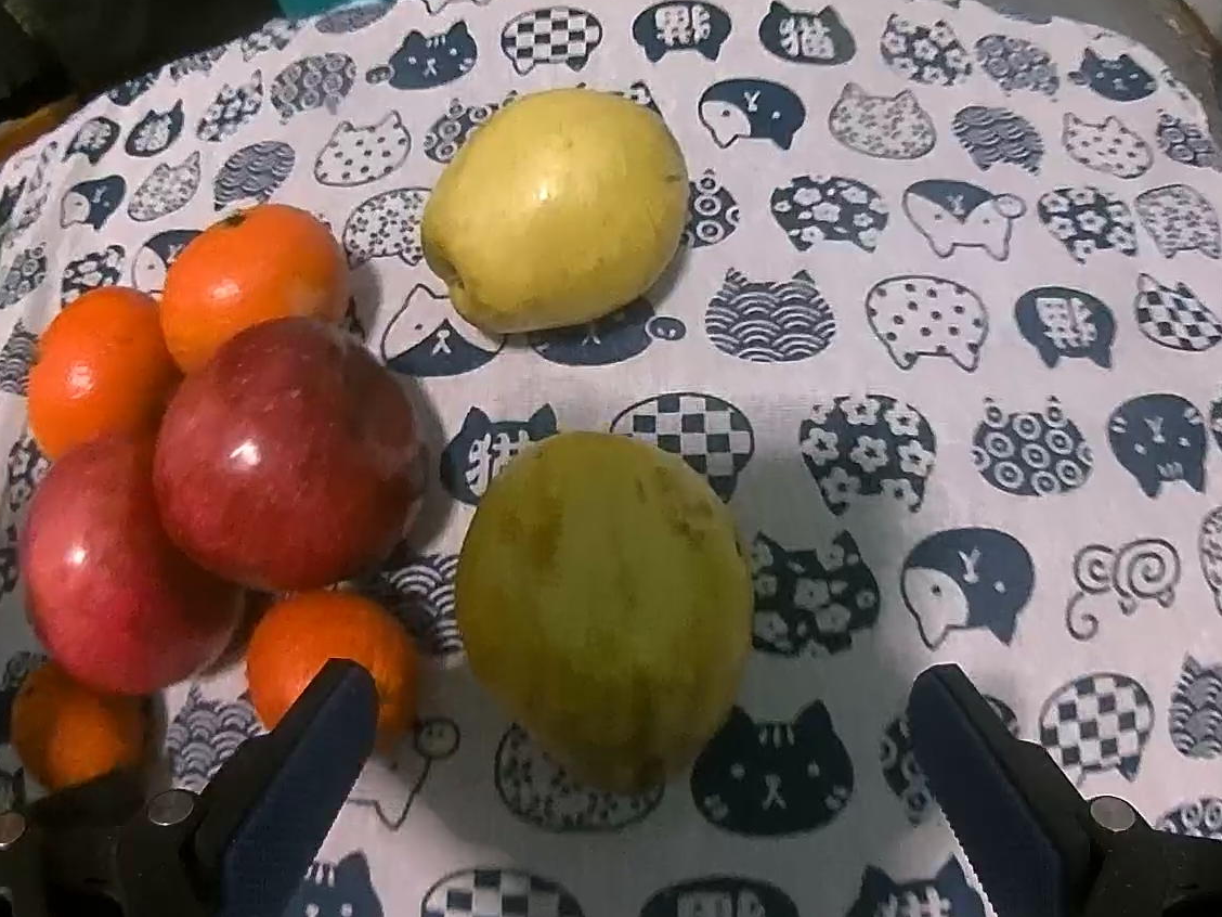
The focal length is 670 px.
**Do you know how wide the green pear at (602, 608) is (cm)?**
Close to 7 centimeters.

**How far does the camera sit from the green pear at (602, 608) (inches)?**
Around 5 inches.

